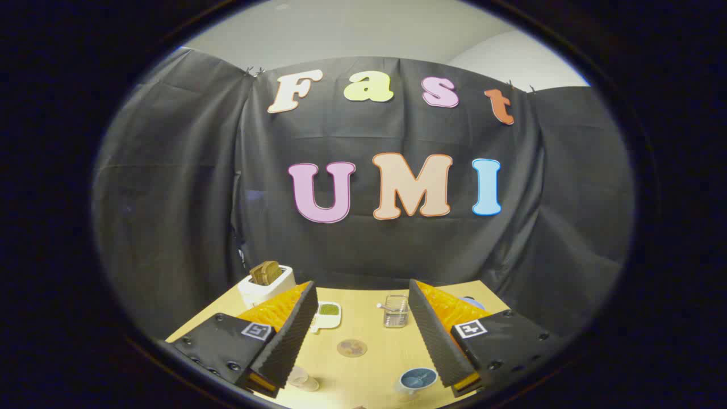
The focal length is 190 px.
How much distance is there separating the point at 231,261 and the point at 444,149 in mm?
1202

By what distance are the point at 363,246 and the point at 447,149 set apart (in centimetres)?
60.7

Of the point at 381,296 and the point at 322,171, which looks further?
the point at 322,171

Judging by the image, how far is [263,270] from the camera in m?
0.480

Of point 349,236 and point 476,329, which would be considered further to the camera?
point 349,236

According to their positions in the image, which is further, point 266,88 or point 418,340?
point 266,88

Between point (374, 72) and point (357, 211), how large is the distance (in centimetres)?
77.4

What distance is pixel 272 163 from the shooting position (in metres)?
0.732

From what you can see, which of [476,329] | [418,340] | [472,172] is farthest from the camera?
[472,172]

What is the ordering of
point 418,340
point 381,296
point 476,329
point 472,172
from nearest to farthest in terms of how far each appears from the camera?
point 476,329 → point 418,340 → point 381,296 → point 472,172

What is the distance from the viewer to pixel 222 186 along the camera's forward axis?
696 mm

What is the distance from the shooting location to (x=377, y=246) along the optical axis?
787mm

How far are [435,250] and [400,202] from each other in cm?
30.3

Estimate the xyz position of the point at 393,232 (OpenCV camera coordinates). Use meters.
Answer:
(0.108, 0.098, 0.777)

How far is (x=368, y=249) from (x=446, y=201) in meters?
0.415

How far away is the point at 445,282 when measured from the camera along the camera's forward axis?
794mm

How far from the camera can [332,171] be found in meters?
0.737

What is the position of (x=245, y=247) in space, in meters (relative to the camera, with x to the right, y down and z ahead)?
(-0.626, 0.211, 0.781)

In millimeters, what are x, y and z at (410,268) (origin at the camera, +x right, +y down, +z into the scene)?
(194, 296, 799)

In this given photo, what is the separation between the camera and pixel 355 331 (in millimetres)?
440

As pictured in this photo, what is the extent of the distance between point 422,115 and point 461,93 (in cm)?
31.1

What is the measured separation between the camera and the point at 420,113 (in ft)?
2.281

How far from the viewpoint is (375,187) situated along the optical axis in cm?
74.6
